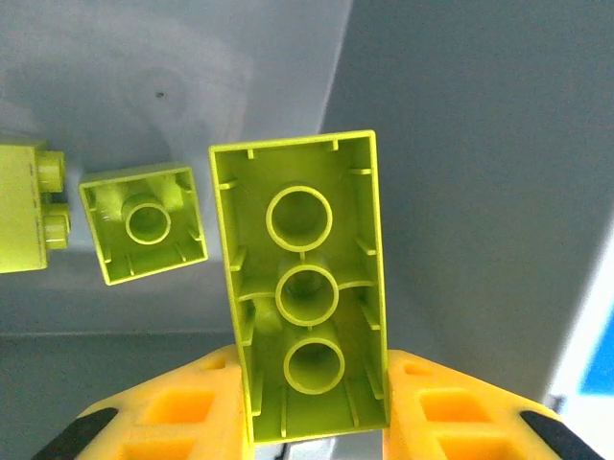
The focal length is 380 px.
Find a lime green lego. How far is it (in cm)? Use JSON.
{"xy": [297, 200], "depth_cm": 8.2}
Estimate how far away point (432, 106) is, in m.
0.12
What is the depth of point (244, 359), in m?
0.08
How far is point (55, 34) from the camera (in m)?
0.11
